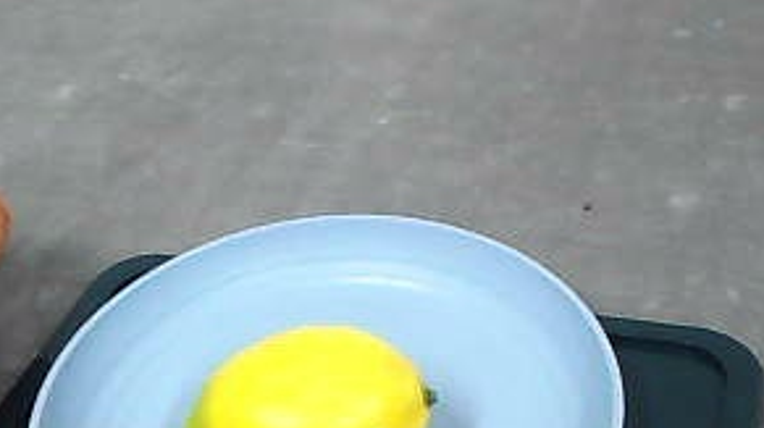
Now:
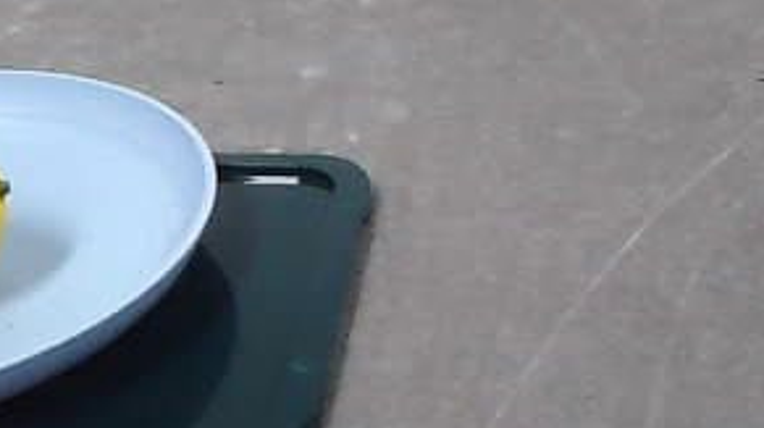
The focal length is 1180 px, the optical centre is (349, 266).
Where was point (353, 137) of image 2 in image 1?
[733, 296]
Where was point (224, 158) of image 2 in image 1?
[608, 326]
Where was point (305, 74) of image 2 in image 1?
[677, 204]
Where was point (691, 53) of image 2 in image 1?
out of view
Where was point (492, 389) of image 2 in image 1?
out of view
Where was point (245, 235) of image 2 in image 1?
[636, 422]
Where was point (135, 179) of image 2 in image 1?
[533, 359]
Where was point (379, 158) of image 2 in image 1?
[763, 330]
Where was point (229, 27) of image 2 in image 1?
[592, 132]
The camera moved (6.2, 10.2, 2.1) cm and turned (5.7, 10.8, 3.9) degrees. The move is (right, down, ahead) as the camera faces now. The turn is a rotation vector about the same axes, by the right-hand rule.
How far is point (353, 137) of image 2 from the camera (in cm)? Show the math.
In image 1: (733, 296)
Lens distortion: small
With the camera's turn undone = (733, 296) rotated by (-5.7, -10.8, -3.9) degrees = (505, 393)
Shift in y = 393 − 137 = 256 px
Pixels from centre = 393 − 266 = 127 px
Depth = (focal length × move down − pixels from centre × move ahead) ÷ shift = (1180 × 10.2 − 127 × 2.1) ÷ 256 = (12036 − 266.7) ÷ 256 = 11769.3 ÷ 256 = 46.0 cm
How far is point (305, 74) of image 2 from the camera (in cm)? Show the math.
In image 1: (677, 204)
Lens distortion: small
With the camera's turn undone = (677, 204) rotated by (-5.7, -10.8, -3.9) degrees = (446, 308)
Shift in y = 308 − 74 = 234 px
Pixels from centre = 308 − 266 = 42 px
Depth = (focal length × move down − pixels from centre × move ahead) ÷ shift = (1180 × 10.2 − 42 × 2.1) ÷ 234 = (12036 − 88.2) ÷ 234 = 11947.8 ÷ 234 = 51.1 cm
